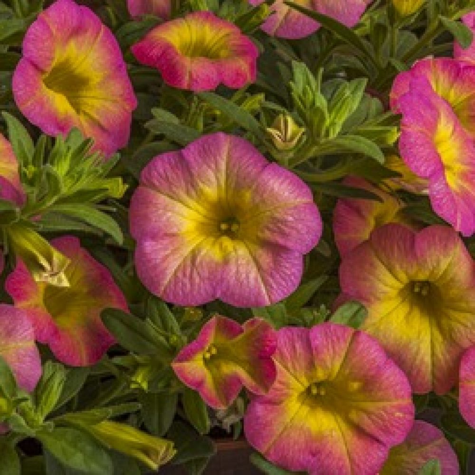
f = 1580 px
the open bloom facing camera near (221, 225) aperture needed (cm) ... 3.3
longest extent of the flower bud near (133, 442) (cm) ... 1.6
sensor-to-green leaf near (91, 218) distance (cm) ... 26.1
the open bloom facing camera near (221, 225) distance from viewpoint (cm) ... 28.2
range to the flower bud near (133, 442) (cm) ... 26.5
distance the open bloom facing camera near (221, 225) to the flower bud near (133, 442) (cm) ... 4.3
